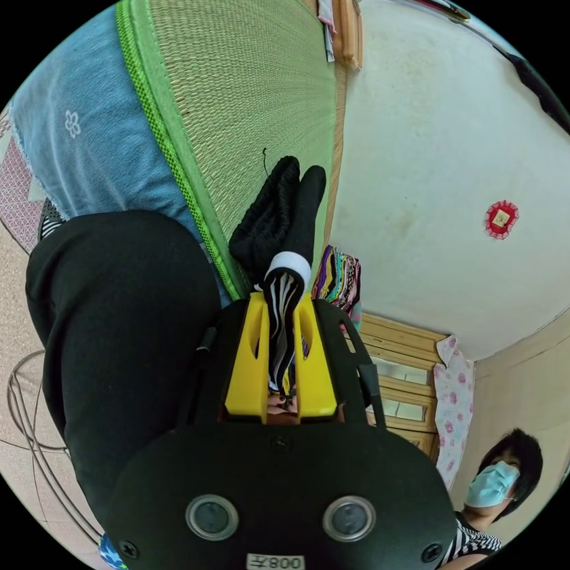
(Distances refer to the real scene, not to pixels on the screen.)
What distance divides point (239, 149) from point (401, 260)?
4.257 ft

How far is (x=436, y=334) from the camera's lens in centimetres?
145.1

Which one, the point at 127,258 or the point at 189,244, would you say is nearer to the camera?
the point at 127,258

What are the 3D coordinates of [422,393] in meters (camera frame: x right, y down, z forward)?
(1.207, 0.914, 1.230)

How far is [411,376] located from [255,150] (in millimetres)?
1881

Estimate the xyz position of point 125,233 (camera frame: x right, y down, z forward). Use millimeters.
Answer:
(-110, -39, 103)

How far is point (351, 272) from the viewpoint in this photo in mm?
1112

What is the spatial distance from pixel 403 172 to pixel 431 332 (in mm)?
1455

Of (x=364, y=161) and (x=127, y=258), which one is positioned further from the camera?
(x=364, y=161)

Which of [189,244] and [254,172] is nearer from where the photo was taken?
[189,244]

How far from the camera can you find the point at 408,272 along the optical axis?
1201mm

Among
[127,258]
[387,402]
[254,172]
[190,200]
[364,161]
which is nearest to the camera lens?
[127,258]

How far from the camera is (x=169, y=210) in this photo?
0.471 feet

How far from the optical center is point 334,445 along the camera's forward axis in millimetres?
42

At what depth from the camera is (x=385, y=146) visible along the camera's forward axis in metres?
0.727

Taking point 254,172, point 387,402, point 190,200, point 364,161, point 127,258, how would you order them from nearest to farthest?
point 127,258 < point 190,200 < point 254,172 < point 364,161 < point 387,402

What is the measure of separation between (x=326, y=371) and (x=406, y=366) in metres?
1.819

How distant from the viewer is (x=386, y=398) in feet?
4.223

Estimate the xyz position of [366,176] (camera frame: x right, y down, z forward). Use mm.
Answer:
(430, -581, 883)

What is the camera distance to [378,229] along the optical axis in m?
1.077

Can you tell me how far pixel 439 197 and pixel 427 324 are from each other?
117.4 centimetres

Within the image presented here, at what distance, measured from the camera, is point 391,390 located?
1.311 m

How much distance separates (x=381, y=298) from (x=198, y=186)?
5.259 feet
